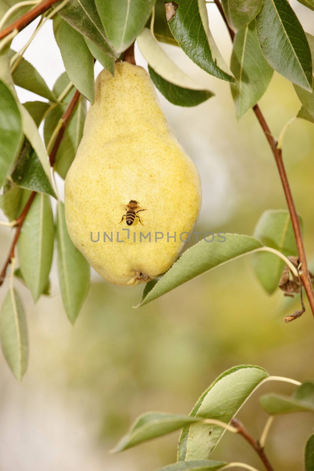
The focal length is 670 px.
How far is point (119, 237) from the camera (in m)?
0.329
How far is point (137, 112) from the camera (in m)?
0.350
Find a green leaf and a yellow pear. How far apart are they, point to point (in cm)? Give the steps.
Green leaf: pixel (200, 262), depth ≈ 33.3 cm
Yellow pear: pixel (128, 176), depth ≈ 32.4 cm
Offset in the image plane ≈ 5.4 cm
Depth offset = 33.3 - 32.4 = 0.9 cm
Total distance = sqrt(offset in the image plane^2 + depth offset^2) = sqrt(5.4^2 + 0.9^2) = 5.5 cm
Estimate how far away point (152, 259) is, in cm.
33.4
